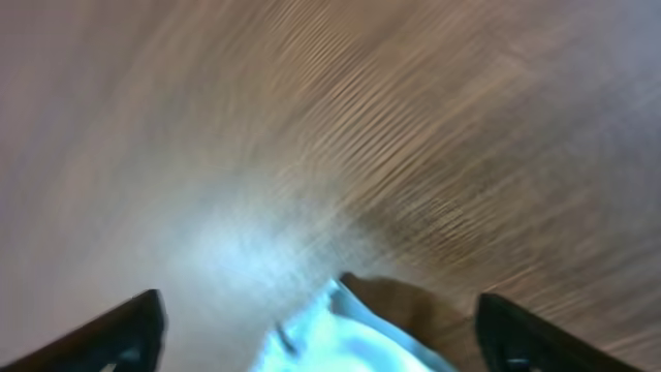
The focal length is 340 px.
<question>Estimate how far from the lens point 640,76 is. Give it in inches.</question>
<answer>approx. 4.1 inches</answer>
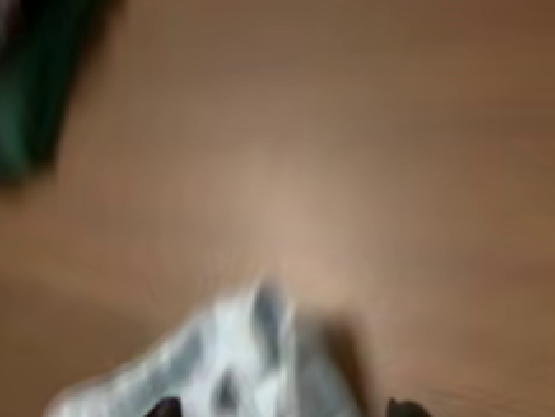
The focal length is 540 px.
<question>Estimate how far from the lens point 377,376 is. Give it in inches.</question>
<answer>approx. 8.2 inches</answer>
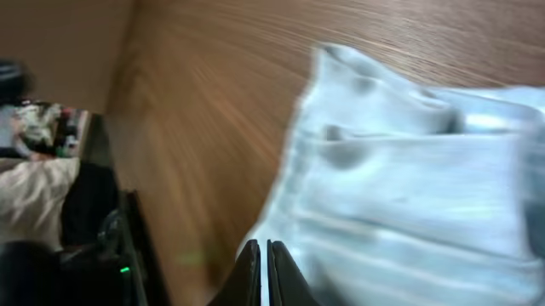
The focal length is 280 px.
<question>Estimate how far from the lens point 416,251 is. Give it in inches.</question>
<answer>approx. 4.6 inches</answer>
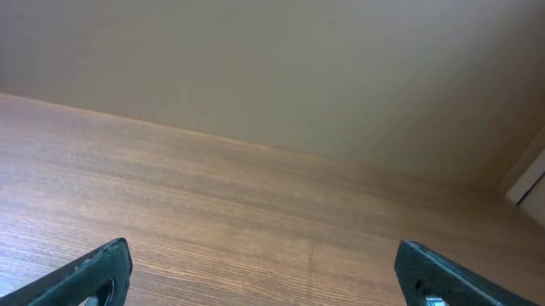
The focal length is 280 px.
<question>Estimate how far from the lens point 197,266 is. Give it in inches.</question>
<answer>approx. 12.0 inches</answer>
